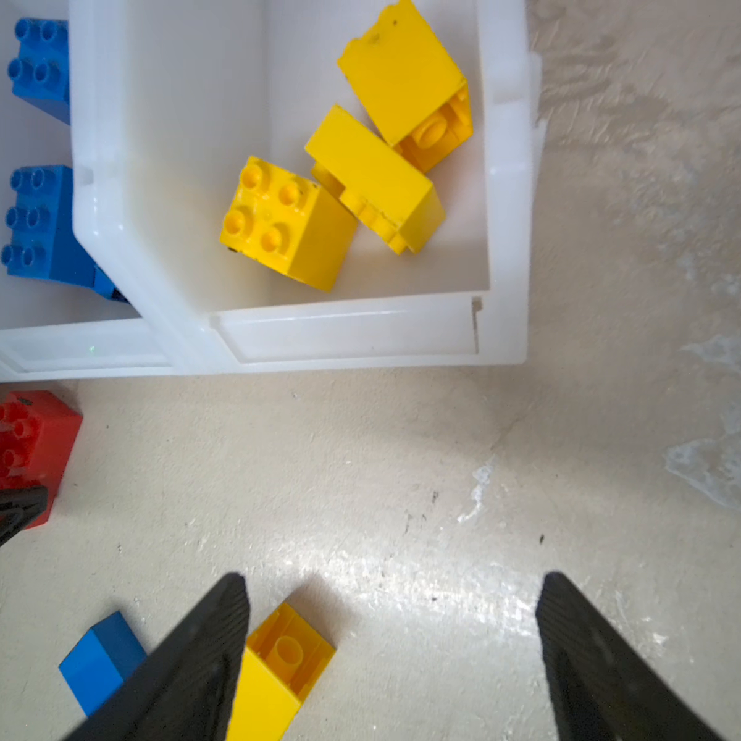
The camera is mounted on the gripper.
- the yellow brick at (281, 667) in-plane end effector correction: 0.042 metres to the left, 0.084 metres down
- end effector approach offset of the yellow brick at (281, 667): 0.034 metres
